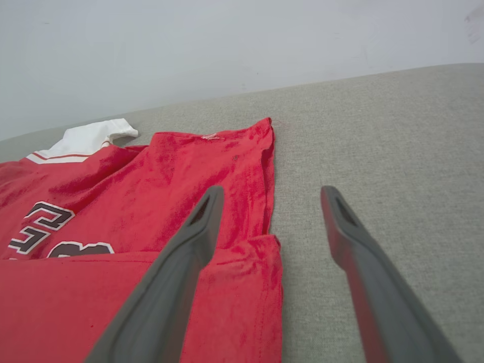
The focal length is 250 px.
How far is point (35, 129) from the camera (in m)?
0.687
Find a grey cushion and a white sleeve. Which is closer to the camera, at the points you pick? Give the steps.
Grey cushion: pixel (448, 145), depth ≈ 23.6 cm
White sleeve: pixel (85, 139), depth ≈ 36.0 cm
Depths: 23.6 < 36.0
Closer: grey cushion
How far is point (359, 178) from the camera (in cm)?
22.4
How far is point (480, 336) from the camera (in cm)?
13.6
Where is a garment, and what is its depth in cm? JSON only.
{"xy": [87, 204], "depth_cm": 26.4}
